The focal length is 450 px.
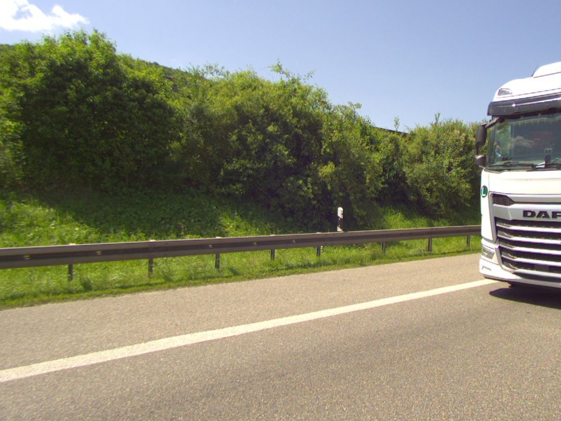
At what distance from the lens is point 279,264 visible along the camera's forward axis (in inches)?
390

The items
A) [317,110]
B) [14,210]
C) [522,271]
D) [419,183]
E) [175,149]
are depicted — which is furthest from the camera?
[419,183]

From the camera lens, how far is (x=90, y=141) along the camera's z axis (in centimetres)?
1219

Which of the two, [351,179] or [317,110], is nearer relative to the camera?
[351,179]

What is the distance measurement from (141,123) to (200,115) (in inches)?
80.9

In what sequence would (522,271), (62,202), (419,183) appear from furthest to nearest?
(419,183), (62,202), (522,271)

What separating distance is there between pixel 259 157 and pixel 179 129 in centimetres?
249

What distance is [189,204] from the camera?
43.1 feet

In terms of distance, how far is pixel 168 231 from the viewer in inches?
465

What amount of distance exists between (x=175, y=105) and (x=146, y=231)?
12.0 ft

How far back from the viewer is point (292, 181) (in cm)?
1411

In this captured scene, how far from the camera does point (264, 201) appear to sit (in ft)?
48.2

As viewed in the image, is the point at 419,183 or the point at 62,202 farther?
the point at 419,183

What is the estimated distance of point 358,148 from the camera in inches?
600

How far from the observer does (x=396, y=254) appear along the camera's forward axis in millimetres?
11766

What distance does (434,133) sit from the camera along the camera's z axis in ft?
68.7

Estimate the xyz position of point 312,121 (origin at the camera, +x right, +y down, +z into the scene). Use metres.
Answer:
(1.12, -2.92, 15.40)

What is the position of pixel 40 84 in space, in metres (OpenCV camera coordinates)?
(-5.77, -2.94, 11.57)

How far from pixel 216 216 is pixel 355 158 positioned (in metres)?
5.22

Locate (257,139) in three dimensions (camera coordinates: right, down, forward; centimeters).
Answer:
(-69, -209, 1407)

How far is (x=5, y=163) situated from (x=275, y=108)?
7.41m

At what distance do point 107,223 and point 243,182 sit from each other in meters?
4.17

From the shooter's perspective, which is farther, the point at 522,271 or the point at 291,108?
the point at 291,108
